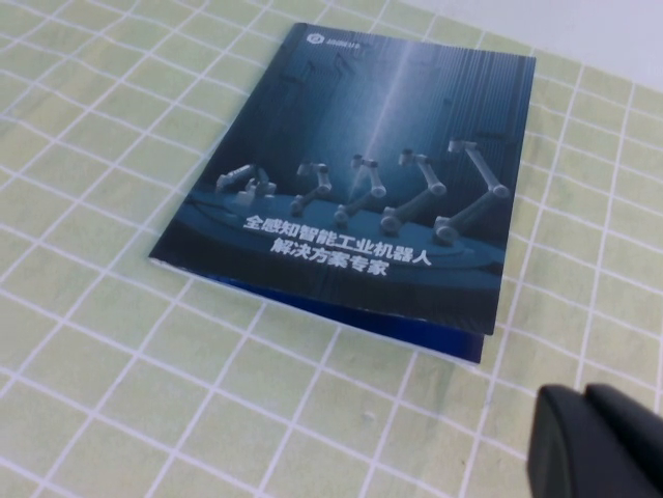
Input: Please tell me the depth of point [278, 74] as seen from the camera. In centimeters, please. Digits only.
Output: 52.2
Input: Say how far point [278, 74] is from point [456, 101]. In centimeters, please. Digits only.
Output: 14.8
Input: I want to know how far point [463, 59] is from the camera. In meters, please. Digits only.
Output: 0.553
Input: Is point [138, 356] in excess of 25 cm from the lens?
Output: Yes
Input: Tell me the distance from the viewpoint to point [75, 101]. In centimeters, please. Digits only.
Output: 47.1
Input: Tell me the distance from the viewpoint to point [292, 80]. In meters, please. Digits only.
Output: 0.518
